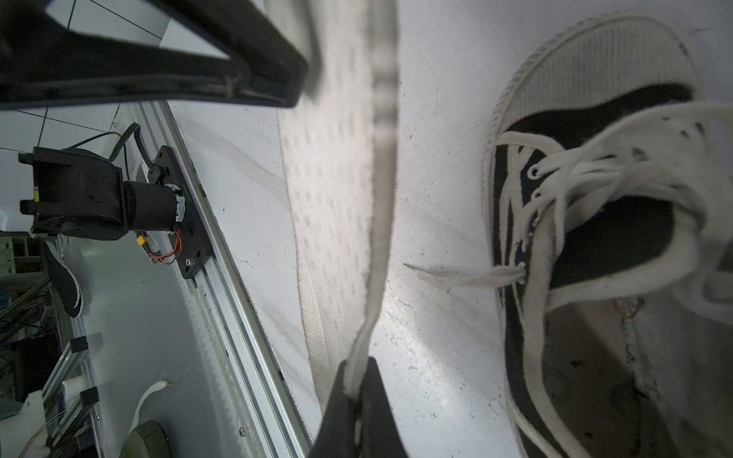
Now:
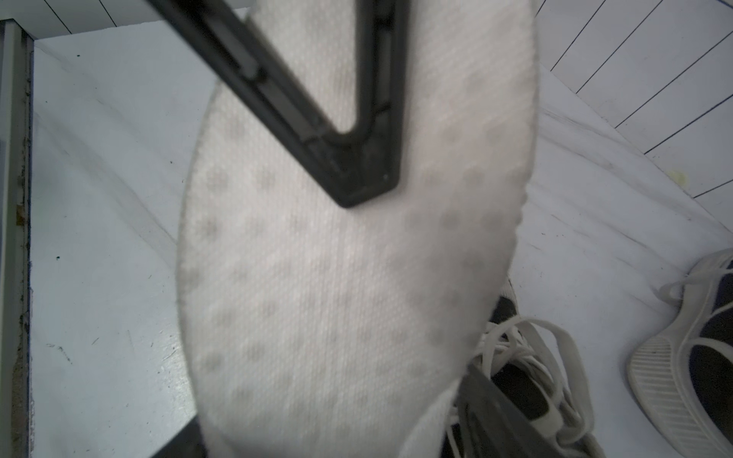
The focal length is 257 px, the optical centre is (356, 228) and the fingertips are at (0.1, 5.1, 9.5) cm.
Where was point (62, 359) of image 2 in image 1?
[249, 267]
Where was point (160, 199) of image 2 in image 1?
[252, 144]
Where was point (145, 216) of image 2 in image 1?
[249, 163]
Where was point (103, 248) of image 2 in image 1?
[239, 195]
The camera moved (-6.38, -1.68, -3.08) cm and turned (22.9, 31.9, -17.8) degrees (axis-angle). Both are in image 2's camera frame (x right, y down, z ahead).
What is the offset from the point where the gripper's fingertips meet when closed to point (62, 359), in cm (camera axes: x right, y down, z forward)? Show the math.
Match in image 1: (249, 267)
Lens distortion: small
Corrected for the turn = (249, 267) rotated by (-22.9, -31.9, 17.8) degrees = (-100, 352)
Disparity in x = -100 − 62 = -162 px
Pixels from centre = -100 − 356 = -456 px
Depth = (focal length × move right − pixels from centre × move ahead) ÷ disparity = (257 × (-6.38) − (-456) × (-3.08)) ÷ (-162) = (-1639.66 − 1404.48) ÷ (-162) = -3044.14 ÷ (-162) = 18.8 cm
Right of the camera ≈ -21.6 cm
Down from the camera ≈ 9.0 cm
From the fingertips = (right, down, depth) − fingertips = (-21.6, 9.0, 18.8) − (0.1, 5.1, 9.5) = (-21.7, 3.9, 9.3) cm
Between the fingers? no
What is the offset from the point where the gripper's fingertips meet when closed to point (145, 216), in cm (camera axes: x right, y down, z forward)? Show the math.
Match in image 1: (249, 163)
Lens distortion: small
Corrected for the turn = (249, 163) rotated by (-22.9, -31.9, 17.8) degrees = (43, 190)
Disparity in x = 43 − 145 = -102 px
Pixels from centre = 43 − 356 = -313 px
Depth = (focal length × move right − pixels from centre × move ahead) ÷ disparity = (257 × (-6.38) − (-313) × (-3.08)) ÷ (-102) = (-1639.66 − 964.04) ÷ (-102) = -2603.7 ÷ (-102) = 25.5 cm
Right of the camera = (x − centre x) × depth ÷ focal length = (145 − 356) × 25.5 ÷ 257 = -20.9 cm
Down from the camera = (y − centre y) × depth ÷ focal length = (216 − 228) × 25.5 ÷ 257 = -1.2 cm
From the fingertips = (right, down, depth) − fingertips = (-20.9, -1.2, 25.5) − (0.1, 5.1, 9.5) = (-21.0, -6.3, 16.0) cm
Between the fingers? no
